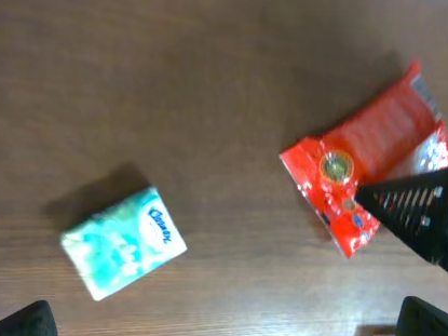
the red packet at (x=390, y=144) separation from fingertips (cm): 26.2
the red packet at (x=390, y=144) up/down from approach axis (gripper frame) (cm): down by 2.2
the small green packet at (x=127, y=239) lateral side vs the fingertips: left
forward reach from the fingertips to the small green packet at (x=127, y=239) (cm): 13.6
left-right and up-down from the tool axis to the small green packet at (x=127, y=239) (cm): left by 7.0, then down by 6.4
